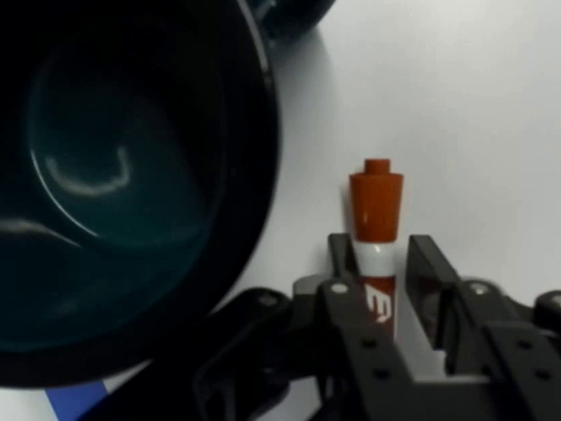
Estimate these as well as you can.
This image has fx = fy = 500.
Which of pixel x=137, y=362 and pixel x=312, y=199 is at the greater distance from the camera?
Pixel x=312, y=199
whats closer to the camera pixel x=433, y=242 or pixel x=22, y=377
Pixel x=22, y=377
what is distance of pixel x=277, y=65 to the camera
Answer in cm.
17.5 cm
